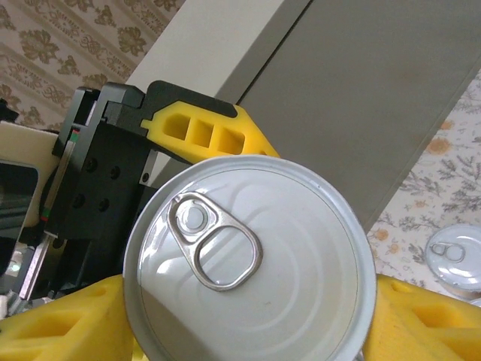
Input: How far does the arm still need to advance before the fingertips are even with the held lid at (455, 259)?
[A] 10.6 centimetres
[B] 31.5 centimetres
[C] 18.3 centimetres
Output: C
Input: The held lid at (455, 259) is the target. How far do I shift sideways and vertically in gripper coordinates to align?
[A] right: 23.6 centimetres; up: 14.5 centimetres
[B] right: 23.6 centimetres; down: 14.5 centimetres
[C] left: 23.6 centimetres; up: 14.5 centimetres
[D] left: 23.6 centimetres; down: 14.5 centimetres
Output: B
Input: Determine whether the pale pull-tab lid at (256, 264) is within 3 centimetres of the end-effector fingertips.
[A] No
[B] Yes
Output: B
